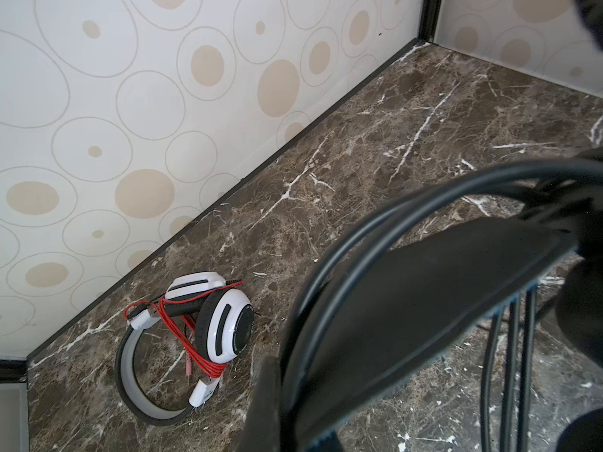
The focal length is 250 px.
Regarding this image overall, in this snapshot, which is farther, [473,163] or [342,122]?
[342,122]

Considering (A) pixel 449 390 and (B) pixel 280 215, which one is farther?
(B) pixel 280 215

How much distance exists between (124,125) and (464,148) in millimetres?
583

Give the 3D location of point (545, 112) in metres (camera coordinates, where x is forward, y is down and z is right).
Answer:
(0.471, -0.187, 0.428)

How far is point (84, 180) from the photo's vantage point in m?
0.398

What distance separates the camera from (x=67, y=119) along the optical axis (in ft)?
1.119

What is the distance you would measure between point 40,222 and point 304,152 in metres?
0.488

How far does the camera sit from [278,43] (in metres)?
0.470

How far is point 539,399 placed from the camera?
30.7 centimetres

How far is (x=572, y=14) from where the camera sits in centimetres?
48.0

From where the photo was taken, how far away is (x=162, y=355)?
16.85 inches

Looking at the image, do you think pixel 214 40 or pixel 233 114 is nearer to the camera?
pixel 214 40

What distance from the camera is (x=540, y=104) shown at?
1.576ft

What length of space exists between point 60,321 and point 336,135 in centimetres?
70.1

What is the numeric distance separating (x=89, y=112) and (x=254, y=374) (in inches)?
17.26

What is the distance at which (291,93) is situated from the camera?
0.550 m

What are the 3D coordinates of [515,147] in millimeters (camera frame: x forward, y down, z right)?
(455, -126, 364)

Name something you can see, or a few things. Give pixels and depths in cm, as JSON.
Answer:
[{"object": "white headset", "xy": [226, 325], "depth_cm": 33.5}]
